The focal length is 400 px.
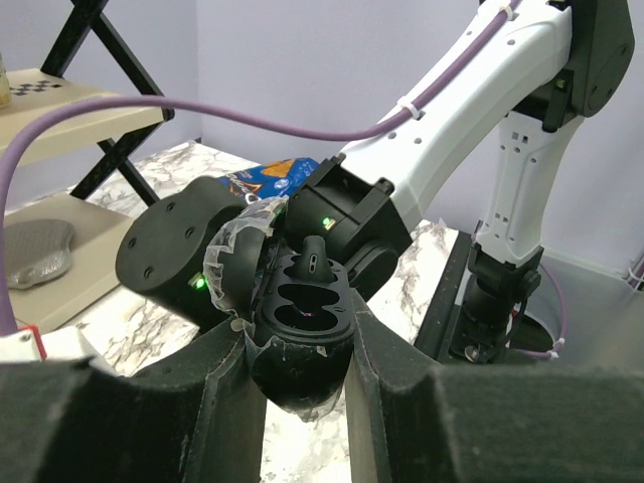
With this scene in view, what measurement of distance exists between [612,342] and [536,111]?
1.459 feet

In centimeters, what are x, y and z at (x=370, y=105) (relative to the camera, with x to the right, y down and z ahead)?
(9.6, -29.5, 82.2)

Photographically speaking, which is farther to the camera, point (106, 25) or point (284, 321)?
point (106, 25)

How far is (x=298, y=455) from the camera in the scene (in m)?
0.40

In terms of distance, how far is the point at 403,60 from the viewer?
0.75 meters

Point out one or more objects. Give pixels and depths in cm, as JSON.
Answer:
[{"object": "open charging case", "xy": [298, 375], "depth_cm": 8.4}]

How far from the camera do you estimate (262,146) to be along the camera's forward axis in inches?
39.14

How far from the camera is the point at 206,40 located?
92.3 cm

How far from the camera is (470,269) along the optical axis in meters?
0.54

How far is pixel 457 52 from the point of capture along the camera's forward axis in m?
0.28

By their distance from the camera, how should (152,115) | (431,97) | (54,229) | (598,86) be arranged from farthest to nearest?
(54,229)
(152,115)
(598,86)
(431,97)

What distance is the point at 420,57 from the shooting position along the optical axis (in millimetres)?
738

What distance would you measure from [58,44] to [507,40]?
586 mm

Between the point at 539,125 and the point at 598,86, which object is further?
the point at 539,125

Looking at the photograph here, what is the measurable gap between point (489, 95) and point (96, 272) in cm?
52.2

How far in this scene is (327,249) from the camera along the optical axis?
0.24 m

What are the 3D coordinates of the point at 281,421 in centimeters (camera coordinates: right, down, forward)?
(-4.7, 19.0, 42.7)

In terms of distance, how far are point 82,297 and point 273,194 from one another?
0.37 metres
